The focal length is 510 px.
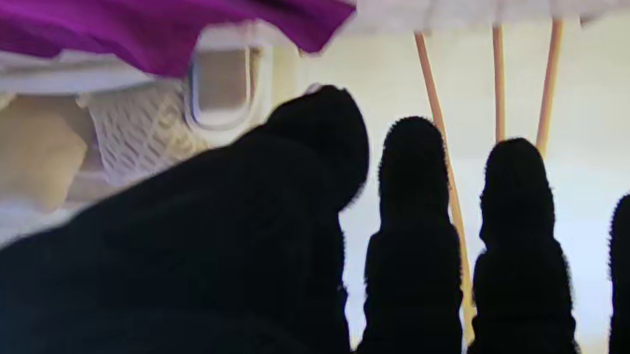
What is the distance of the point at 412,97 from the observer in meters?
0.599

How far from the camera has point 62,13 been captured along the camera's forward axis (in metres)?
0.401

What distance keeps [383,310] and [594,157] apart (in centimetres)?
45.4

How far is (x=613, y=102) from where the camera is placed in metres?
0.463

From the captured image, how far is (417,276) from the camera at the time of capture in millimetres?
120

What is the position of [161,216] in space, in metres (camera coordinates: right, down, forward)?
(-0.020, 0.005, 0.074)

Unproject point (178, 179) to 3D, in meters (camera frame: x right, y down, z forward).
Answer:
(-0.020, 0.000, 0.080)

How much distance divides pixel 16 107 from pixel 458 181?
0.745m

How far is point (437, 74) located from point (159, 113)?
0.444 m

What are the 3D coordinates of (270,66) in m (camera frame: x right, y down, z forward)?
(-0.057, -0.156, 0.744)

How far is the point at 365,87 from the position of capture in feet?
2.080

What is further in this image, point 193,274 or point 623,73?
point 623,73

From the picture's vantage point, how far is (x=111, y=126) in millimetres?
853

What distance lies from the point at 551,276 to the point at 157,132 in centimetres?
76.1

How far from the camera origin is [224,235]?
0.243 feet

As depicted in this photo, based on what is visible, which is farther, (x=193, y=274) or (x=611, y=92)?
(x=611, y=92)

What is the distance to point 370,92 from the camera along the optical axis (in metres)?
0.630

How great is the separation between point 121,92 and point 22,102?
7.52 inches

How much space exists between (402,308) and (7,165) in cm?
93.8

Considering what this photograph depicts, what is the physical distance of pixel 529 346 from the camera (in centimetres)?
11.2

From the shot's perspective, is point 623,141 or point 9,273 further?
point 623,141
